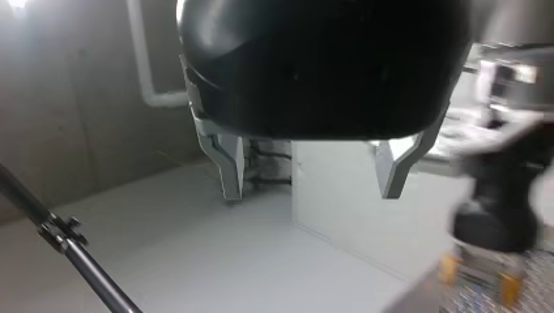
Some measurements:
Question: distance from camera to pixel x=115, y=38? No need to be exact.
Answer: That's 220 centimetres.

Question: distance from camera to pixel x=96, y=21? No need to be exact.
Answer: That's 211 centimetres.

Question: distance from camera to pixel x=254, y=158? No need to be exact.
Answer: That's 224 centimetres.

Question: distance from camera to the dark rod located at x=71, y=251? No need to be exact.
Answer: That's 70 centimetres.

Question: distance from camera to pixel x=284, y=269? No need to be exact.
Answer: That's 168 centimetres.

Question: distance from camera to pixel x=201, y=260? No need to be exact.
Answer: That's 176 centimetres.

